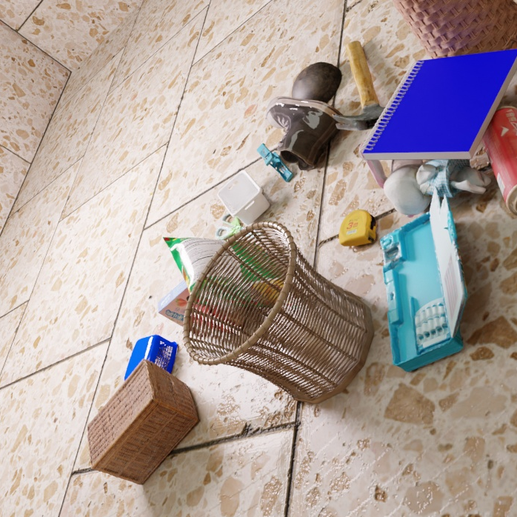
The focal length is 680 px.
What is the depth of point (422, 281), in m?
0.874
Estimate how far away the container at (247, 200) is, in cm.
141.9
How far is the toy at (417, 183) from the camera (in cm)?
100.9
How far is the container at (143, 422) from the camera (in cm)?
124.1
